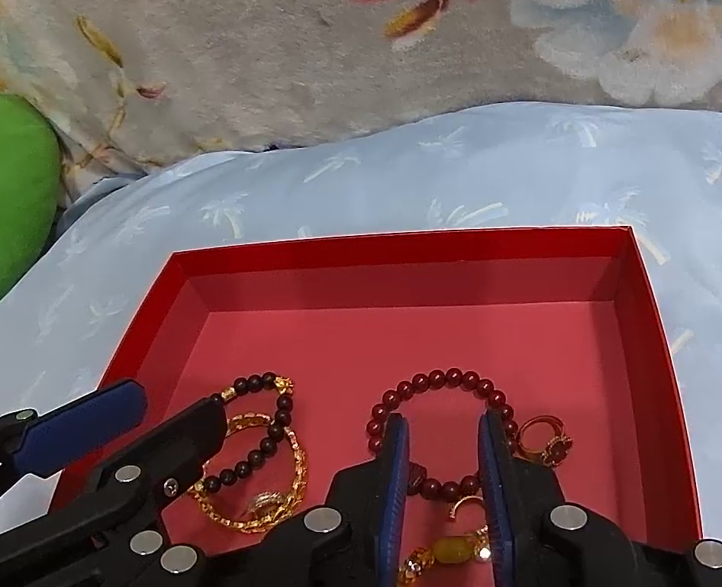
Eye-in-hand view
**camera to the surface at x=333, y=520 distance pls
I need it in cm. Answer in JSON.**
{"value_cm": 7.7}

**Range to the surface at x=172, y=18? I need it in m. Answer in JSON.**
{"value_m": 0.322}

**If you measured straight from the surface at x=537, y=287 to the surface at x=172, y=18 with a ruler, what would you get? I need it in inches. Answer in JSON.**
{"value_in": 13.7}

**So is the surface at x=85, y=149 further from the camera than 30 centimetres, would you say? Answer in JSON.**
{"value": true}

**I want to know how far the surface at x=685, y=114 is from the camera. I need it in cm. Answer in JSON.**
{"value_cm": 27.0}

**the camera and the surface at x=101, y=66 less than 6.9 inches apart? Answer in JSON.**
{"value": false}

